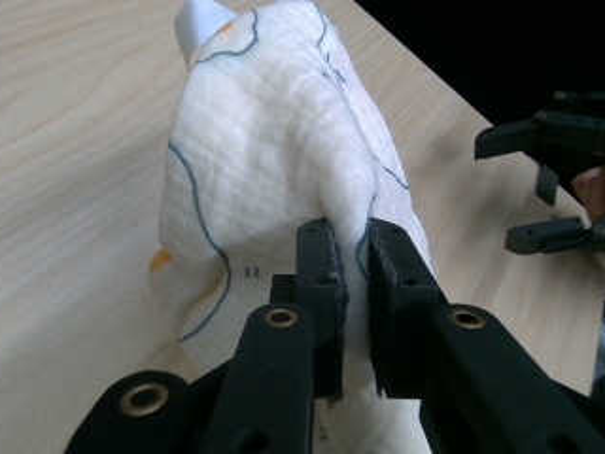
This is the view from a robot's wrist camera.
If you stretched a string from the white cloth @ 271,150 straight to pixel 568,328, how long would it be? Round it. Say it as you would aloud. twenty-nine centimetres
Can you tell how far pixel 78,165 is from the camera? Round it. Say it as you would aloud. twenty-one centimetres
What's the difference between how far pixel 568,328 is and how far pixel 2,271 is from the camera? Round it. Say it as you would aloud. twelve centimetres
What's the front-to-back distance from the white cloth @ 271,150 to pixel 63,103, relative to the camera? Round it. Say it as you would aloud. ten centimetres
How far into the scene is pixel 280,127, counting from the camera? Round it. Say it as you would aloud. eleven centimetres
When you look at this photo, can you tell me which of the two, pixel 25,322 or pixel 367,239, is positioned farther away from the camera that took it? pixel 25,322
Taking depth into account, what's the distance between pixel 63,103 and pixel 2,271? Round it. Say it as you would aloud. ten centimetres
